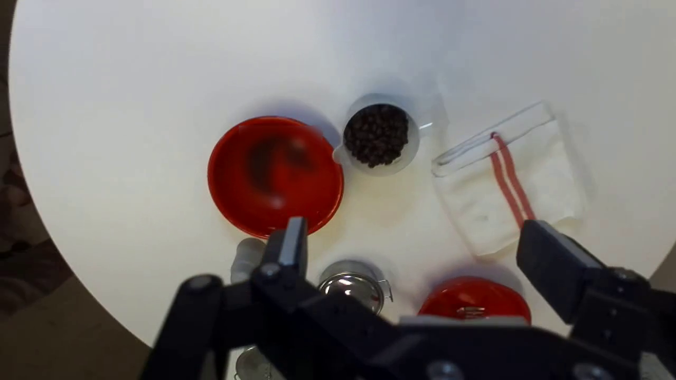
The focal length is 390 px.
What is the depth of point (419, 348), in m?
0.078
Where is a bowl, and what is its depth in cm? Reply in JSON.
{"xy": [273, 169], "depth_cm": 52.8}
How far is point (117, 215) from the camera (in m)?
0.563
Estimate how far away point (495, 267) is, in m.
0.590
